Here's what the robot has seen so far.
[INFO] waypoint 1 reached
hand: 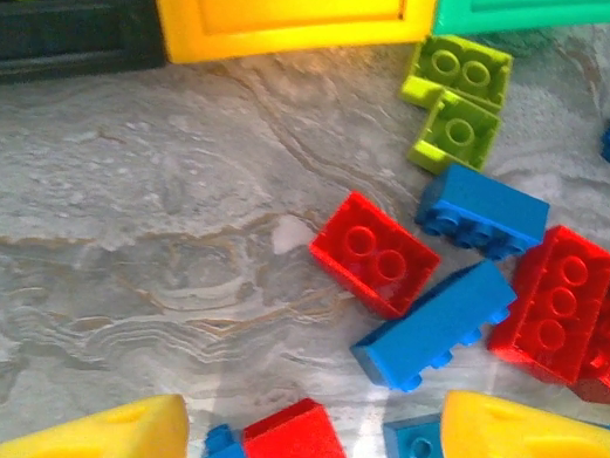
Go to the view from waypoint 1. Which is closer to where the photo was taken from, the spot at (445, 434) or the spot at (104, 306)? The spot at (445, 434)
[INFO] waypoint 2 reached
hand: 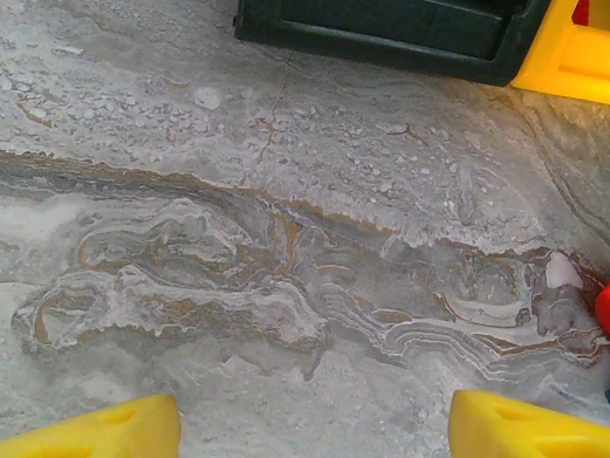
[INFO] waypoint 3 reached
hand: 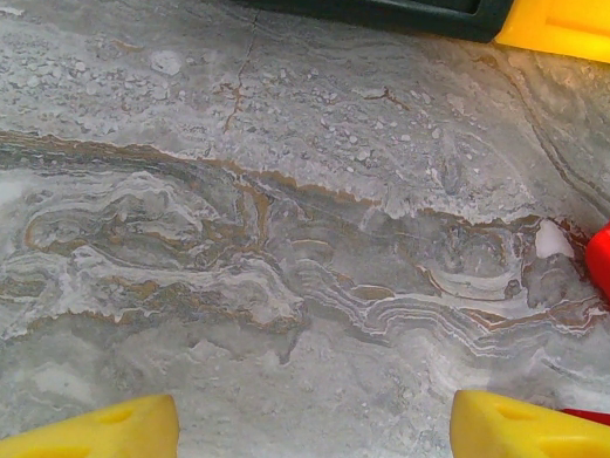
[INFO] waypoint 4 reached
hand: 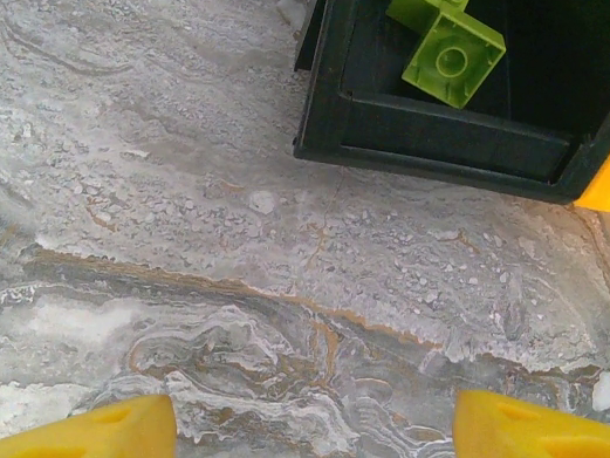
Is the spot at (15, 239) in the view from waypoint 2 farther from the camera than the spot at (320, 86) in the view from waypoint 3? No
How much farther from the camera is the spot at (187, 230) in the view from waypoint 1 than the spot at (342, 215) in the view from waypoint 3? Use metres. 0.028 metres
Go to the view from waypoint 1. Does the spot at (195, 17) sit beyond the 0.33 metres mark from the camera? No
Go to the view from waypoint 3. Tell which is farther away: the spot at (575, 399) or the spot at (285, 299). The spot at (575, 399)
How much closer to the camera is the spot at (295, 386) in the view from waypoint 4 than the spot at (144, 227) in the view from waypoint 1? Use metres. 0.028 metres
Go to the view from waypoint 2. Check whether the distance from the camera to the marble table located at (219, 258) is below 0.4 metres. Yes
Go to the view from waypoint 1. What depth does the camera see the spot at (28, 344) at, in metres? 0.184 metres
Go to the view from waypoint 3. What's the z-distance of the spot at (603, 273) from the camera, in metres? 0.194 metres
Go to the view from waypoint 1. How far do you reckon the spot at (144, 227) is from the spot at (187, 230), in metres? 0.019 metres
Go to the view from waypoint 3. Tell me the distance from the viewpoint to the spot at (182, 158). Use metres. 0.164 metres
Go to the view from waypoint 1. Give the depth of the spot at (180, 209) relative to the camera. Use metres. 0.208 metres
